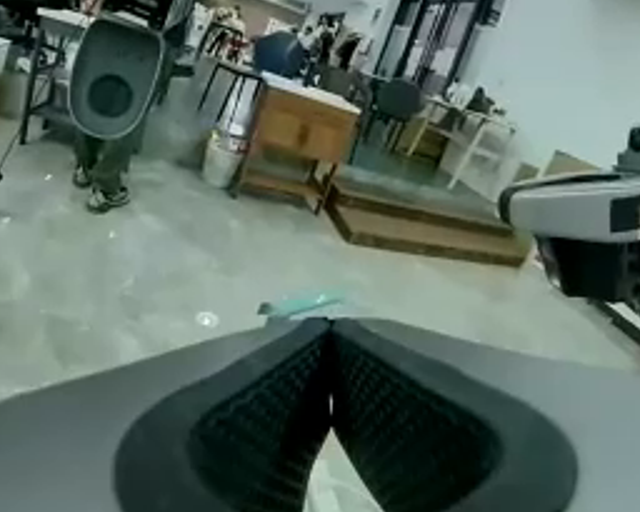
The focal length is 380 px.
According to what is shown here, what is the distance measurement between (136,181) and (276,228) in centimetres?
83.5

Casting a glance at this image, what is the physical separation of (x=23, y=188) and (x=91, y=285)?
2.360 ft

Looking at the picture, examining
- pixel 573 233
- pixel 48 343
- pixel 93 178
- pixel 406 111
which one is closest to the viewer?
pixel 573 233

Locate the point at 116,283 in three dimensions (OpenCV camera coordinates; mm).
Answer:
(-730, 128, 1321)

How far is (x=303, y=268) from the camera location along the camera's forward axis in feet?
6.268

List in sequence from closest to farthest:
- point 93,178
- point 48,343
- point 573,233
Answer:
point 573,233
point 48,343
point 93,178

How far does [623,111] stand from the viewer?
233.1 cm

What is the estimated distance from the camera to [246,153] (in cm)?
224.5

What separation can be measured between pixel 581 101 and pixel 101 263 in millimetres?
3549

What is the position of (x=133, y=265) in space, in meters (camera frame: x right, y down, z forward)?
(-0.723, 0.065, 1.437)

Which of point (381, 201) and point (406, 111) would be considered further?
point (406, 111)

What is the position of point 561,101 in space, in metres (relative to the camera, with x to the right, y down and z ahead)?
(2.153, -1.243, 2.802)

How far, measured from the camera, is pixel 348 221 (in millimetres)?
2386

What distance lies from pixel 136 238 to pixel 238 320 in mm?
592

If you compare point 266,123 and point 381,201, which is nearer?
point 266,123

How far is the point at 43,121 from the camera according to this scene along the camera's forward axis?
6.522ft

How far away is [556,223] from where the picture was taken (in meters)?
0.189

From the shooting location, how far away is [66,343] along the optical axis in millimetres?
1028

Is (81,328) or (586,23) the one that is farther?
(586,23)

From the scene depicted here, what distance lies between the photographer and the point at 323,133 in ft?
7.318

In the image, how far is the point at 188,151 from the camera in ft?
7.955

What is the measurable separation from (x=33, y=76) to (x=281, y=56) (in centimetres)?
172.7

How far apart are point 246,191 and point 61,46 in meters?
1.515
